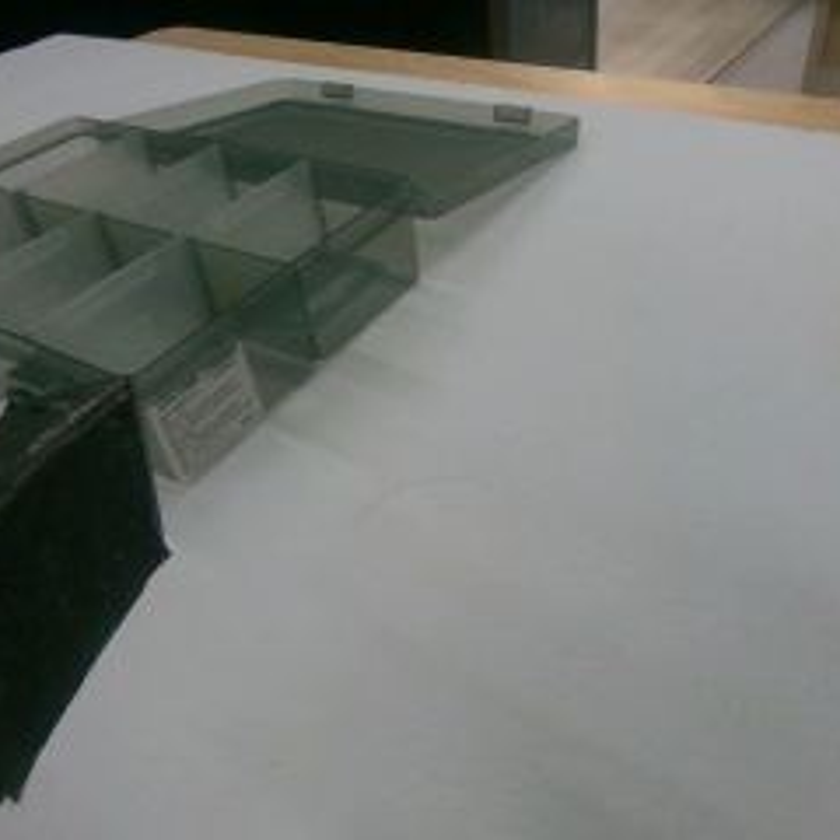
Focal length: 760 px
**Question:** With two side-by-side cameras at this spot, which would have the bigger pixel offset between views: the white label at (204, 411) or the lid at (460, 148)?
**Answer:** the white label

**Question:** If the white label at (204, 411) and the lid at (460, 148) traded places in a tray, with the white label at (204, 411) moving to where the lid at (460, 148) is, which way in the image would the white label at (204, 411) move, left or right?
**Answer:** right

**Question:** If the image is turned a quarter turn clockwise, does the lid at (460, 148) end up lower or higher than the white label at (204, 411)?
**Answer:** lower

